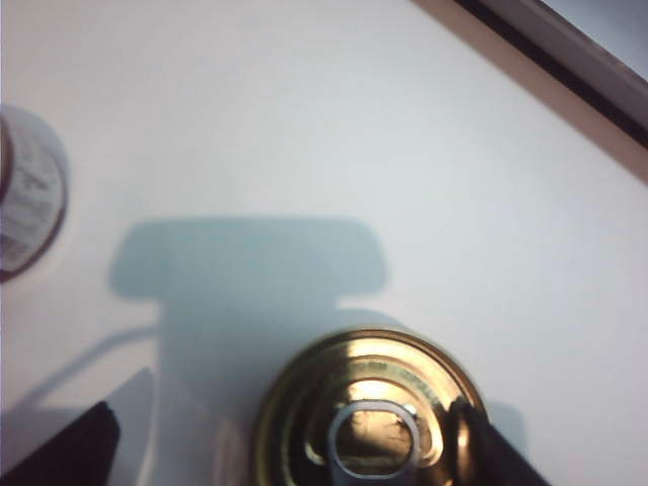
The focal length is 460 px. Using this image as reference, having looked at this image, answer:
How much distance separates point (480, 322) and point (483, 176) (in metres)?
0.050

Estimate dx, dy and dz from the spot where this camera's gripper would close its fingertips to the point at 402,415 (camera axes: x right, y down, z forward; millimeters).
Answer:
(25, 2, 7)

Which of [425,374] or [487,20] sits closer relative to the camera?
[425,374]

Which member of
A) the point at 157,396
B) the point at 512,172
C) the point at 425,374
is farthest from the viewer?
the point at 512,172

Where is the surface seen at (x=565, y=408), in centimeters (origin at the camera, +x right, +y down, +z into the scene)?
(7.3, 5.1, 14.3)

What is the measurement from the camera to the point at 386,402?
10.4cm

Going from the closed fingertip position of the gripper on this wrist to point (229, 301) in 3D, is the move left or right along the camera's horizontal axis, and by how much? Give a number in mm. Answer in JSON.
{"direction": "left", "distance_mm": 23}

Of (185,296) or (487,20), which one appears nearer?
(185,296)

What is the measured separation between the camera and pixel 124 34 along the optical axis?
6.45 inches

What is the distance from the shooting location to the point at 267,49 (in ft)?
0.541

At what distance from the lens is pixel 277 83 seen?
6.39 inches

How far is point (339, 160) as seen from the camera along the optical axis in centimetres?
15.7

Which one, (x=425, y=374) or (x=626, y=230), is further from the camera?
(x=626, y=230)

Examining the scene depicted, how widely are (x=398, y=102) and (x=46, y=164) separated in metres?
0.115

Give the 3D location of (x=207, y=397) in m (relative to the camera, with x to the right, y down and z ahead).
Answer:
(-0.037, 0.047, 0.138)

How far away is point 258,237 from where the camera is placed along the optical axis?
150 mm

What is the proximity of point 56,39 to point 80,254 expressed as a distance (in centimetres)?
7.9

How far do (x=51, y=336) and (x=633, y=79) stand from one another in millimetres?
198

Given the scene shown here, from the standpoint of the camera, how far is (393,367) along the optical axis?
111 millimetres

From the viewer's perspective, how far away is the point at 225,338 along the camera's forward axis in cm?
14.2

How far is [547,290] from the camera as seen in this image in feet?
0.494

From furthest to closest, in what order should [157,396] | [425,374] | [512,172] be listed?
[512,172] → [157,396] → [425,374]

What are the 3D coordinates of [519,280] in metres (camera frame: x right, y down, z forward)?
(0.062, 0.013, 0.151)

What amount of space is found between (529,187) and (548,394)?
6.7 centimetres

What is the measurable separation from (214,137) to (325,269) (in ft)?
0.194

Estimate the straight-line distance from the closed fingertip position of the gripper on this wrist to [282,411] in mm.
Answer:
11

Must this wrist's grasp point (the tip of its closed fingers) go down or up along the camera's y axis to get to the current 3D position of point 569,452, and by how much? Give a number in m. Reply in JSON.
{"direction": "down", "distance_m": 0.027}
